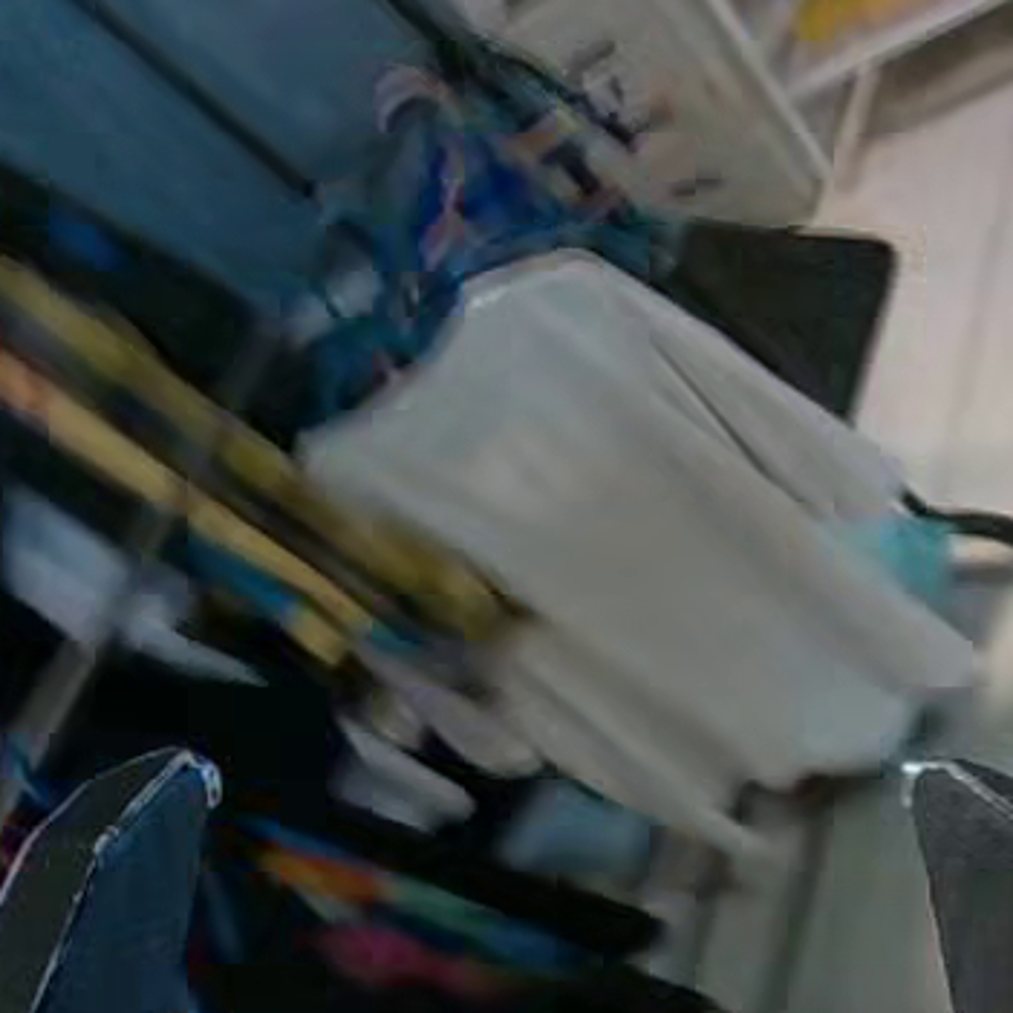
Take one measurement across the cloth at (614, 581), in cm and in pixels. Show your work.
Real span ≈ 35.0 cm
Endpoints: (496, 690), (809, 404)
Span in the image = √((809 - 496)² + (690 - 404)²) = 424 px
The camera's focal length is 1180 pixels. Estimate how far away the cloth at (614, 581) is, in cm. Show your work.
Distance = focal length × real span / span in the image = 1180 × 35.0 / 424 = 97.4 cm
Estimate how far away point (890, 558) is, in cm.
123.0
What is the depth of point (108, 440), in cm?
77.5
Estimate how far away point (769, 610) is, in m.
1.093
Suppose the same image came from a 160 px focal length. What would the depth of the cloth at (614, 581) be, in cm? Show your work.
Distance = focal length × real span / span in the image = 160 × 35.0 / 424 = 13.2 cm
